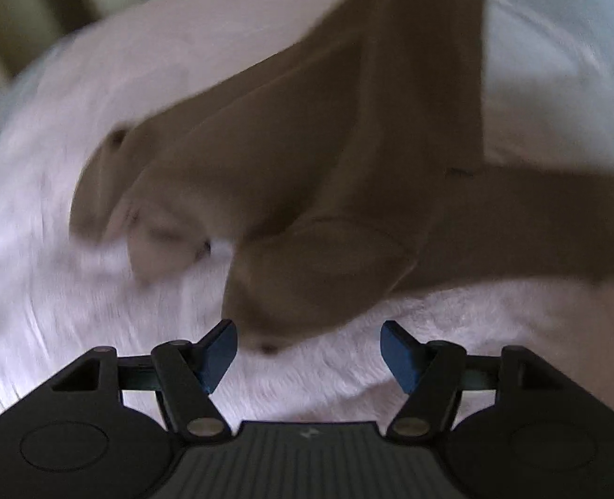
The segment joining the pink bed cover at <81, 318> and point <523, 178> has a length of 358 mm.
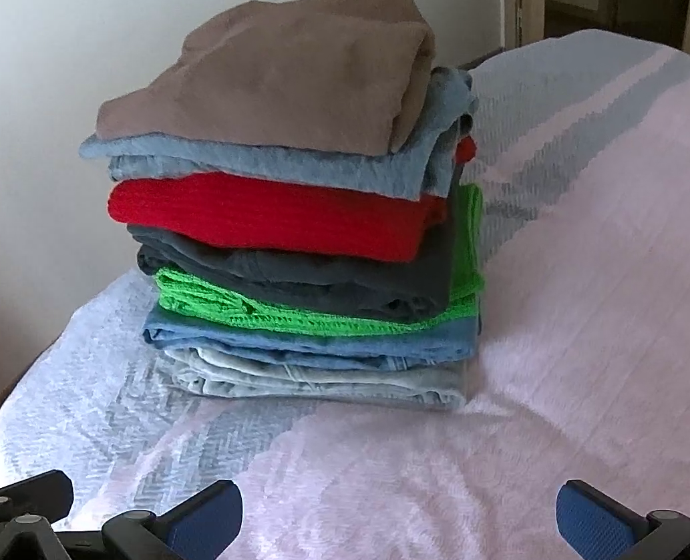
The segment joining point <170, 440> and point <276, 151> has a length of 272 mm.
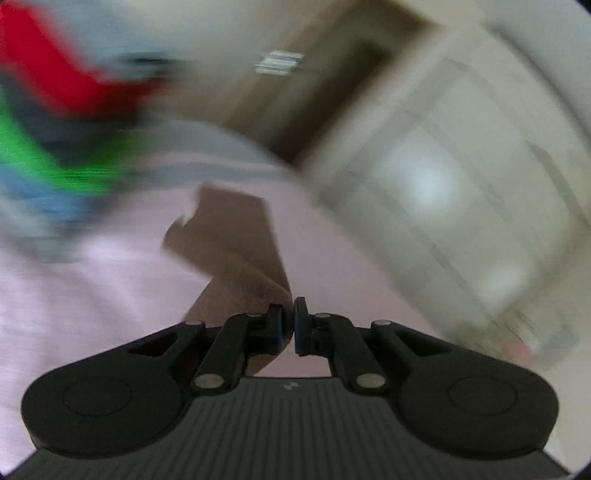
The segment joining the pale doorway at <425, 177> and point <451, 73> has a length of 809 mm.
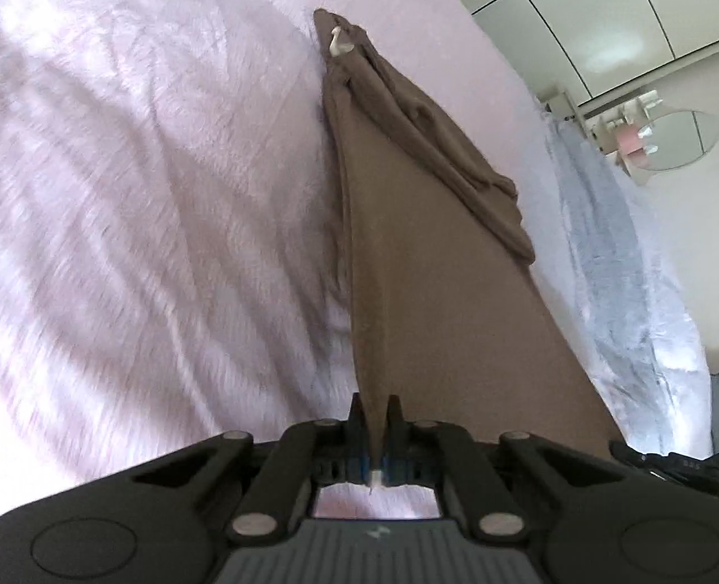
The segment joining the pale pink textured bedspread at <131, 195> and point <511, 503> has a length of 179 mm.
